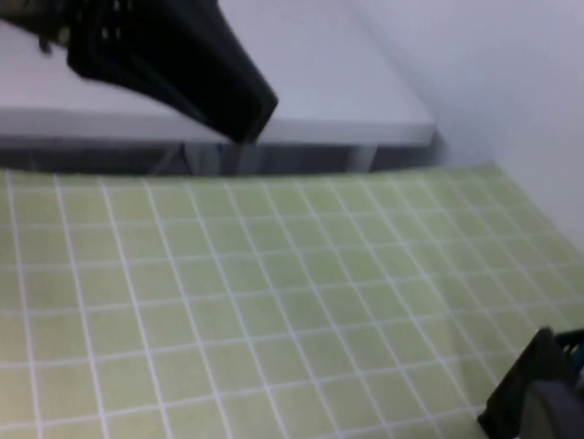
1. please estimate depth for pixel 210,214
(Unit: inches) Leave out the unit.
27.9
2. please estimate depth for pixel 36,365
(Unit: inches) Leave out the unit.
21.0
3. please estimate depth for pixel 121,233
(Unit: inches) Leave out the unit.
26.0
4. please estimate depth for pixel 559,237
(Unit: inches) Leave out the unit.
32.1
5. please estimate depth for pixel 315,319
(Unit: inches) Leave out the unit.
24.9
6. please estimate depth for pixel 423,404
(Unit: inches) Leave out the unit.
23.1
